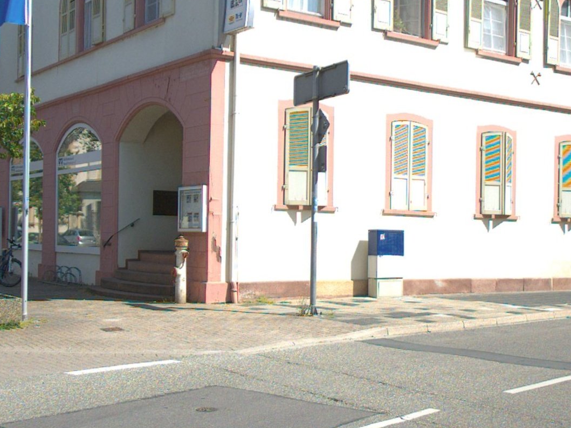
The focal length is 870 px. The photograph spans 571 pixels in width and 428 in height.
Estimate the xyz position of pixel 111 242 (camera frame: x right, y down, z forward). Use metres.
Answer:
(-4.04, 0.63, 20.20)

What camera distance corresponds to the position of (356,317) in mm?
14778

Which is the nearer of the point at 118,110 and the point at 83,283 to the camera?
the point at 118,110

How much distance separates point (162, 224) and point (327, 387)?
40.7 ft

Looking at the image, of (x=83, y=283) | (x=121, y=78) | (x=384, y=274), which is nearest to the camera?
(x=384, y=274)

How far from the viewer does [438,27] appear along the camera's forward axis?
1990cm

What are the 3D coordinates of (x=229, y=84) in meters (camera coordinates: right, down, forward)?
(-1.07, -2.38, 16.78)

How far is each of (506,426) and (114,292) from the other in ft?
41.1

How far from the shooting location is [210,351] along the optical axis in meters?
11.3

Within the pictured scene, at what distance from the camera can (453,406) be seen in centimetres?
792

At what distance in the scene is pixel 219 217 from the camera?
1659 cm

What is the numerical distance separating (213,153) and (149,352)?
614 centimetres

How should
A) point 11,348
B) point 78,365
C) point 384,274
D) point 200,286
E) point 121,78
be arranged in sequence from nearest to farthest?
point 78,365 → point 11,348 → point 200,286 → point 384,274 → point 121,78

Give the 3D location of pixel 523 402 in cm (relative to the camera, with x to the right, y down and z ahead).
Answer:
(226, 170, 821)

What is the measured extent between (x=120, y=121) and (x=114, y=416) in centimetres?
1343

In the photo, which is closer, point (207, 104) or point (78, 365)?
point (78, 365)

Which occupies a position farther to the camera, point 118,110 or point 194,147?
point 118,110

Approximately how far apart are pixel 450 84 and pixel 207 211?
699 cm

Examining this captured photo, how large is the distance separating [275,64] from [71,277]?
8218mm

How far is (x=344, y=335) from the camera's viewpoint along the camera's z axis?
1276 centimetres

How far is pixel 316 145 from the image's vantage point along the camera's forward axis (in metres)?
14.5

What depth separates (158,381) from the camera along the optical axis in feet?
29.4

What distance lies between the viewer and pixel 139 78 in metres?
19.0
